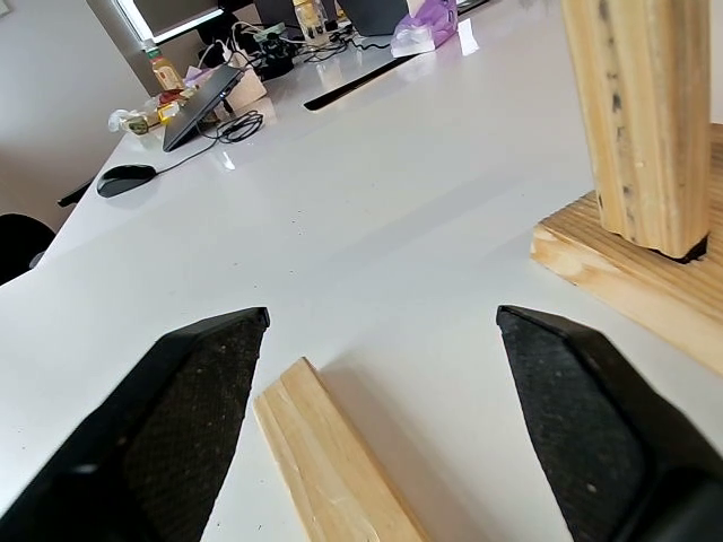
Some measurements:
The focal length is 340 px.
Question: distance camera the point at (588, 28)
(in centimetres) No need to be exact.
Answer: 12

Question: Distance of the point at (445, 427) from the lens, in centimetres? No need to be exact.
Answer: 16

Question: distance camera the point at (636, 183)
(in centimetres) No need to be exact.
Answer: 14

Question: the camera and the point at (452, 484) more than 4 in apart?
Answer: Yes.

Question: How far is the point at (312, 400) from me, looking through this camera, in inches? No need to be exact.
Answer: 7

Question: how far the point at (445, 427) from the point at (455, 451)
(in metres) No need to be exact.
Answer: 0.01

